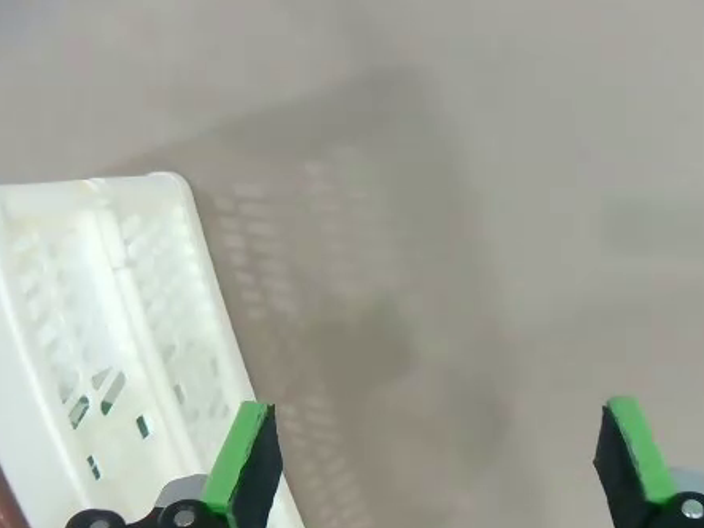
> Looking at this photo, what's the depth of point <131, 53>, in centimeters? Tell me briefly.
Somewhere near 32.5 cm.
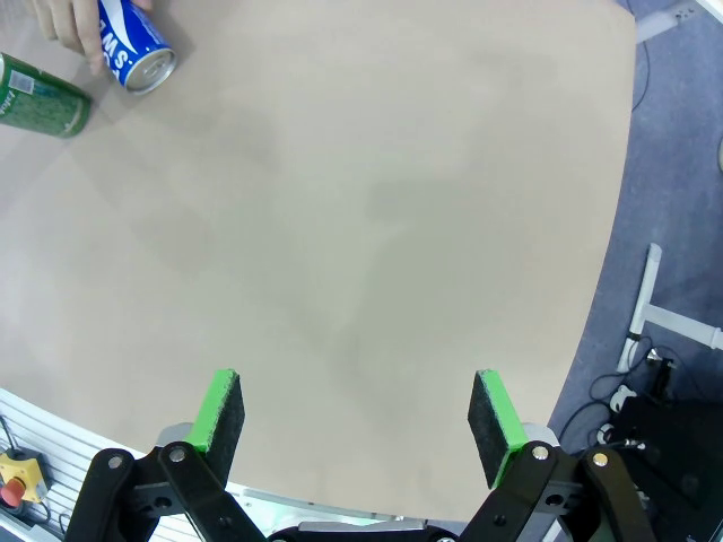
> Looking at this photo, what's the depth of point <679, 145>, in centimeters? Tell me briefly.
Somewhere near 121.0 cm.
